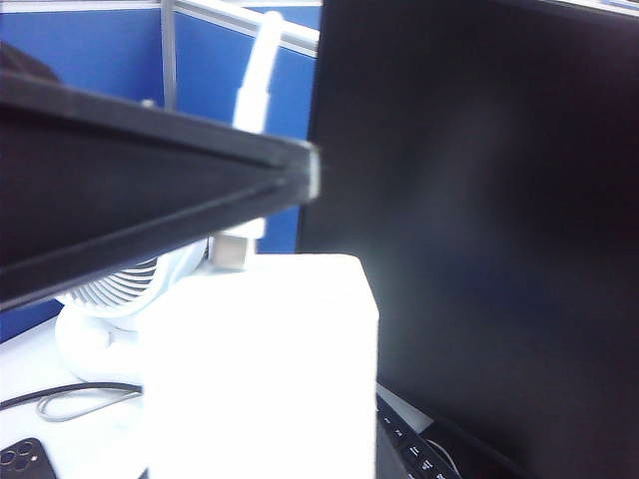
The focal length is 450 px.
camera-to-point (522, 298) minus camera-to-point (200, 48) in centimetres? around -31.1 cm
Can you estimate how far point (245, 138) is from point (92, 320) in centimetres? around 66.9 cm
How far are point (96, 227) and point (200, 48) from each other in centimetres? around 63.9 cm
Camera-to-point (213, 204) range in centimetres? around 8.0 cm
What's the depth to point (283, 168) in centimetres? around 8.2 cm
